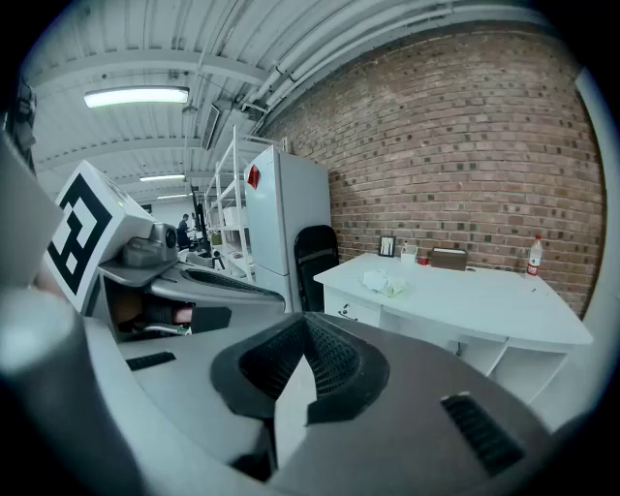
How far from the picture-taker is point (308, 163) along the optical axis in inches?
37.17

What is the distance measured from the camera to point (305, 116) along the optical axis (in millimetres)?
1179

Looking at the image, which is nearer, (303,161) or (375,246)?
(303,161)

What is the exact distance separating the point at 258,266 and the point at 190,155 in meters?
3.48

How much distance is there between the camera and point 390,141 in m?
0.76

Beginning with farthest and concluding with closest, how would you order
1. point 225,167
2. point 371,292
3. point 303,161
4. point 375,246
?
1. point 225,167
2. point 375,246
3. point 303,161
4. point 371,292

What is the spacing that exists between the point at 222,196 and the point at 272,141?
2.920 ft

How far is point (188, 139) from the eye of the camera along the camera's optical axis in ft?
6.10

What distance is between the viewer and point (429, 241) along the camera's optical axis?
0.74 m

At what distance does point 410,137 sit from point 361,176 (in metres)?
0.42

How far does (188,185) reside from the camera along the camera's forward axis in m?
3.39

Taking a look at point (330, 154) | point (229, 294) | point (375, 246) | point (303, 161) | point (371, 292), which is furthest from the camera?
point (330, 154)

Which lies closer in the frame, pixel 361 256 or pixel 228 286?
pixel 228 286

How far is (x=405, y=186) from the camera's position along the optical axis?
30.54 inches

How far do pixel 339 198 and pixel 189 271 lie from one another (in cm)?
118.0

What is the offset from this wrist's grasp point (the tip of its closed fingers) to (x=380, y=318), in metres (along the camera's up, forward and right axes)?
(-0.235, 0.399, 0.283)

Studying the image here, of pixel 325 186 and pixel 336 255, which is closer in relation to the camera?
pixel 325 186

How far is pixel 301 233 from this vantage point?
0.93m

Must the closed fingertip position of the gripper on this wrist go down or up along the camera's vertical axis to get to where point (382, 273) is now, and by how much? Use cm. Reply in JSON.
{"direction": "down", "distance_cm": 5.7}

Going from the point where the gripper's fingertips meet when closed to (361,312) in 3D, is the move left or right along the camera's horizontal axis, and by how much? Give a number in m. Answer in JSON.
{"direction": "right", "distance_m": 0.235}

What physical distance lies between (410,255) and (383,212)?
1.119 feet

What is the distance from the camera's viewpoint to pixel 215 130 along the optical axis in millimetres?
1594

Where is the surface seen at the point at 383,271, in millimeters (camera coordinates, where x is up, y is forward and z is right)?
(-105, 530, 286)

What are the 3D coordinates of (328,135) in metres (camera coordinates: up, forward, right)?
(0.929, 1.065, 0.164)

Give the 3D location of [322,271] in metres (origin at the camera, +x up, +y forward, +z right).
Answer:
(-0.196, 1.048, 0.091)

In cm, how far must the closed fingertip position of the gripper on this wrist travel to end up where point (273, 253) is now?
87.7

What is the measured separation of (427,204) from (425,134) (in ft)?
1.39
